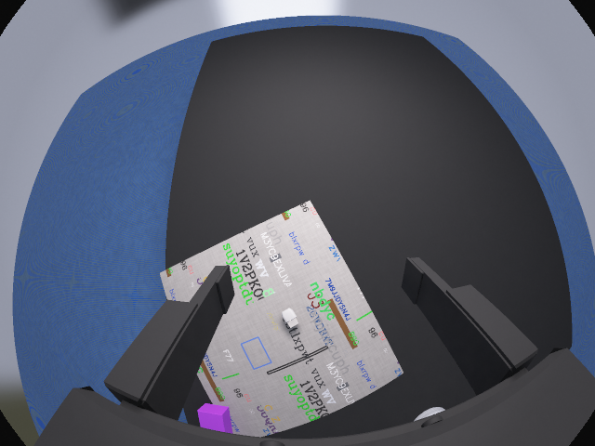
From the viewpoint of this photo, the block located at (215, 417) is 23.8 cm away.
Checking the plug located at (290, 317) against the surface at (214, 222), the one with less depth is the plug located at (290, 317).
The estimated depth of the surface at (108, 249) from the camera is 128.8 cm.
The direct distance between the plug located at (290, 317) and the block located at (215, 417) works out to 22.6 cm.
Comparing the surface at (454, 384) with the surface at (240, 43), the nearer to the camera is the surface at (454, 384).
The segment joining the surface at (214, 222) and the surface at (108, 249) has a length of 164.2 cm.
